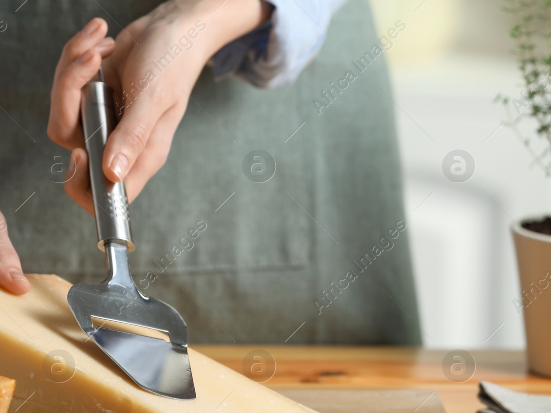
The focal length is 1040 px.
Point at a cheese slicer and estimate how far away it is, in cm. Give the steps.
Position in the image: (118, 283)
Endpoints: (82, 89), (151, 391)
Size in pixels = √((151 - 82)² + (391 - 89)²) = 310 px
True size ≈ 22.4 cm
Distance = focal length × true size / size in pixels = 1040 × 22.4 / 310 = 75.1 cm
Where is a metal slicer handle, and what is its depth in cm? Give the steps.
Position in the image: (99, 182)
Endpoints: (100, 70), (115, 241)
Size in pixels = √((115 - 100)² + (241 - 70)²) = 172 px
True size ≈ 12.8 cm
Distance = focal length × true size / size in pixels = 1040 × 12.8 / 172 = 77.4 cm
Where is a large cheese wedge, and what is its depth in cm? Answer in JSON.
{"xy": [83, 380], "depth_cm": 68.7}
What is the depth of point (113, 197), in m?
0.77
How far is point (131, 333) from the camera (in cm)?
74.5
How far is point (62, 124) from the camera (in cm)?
80.5
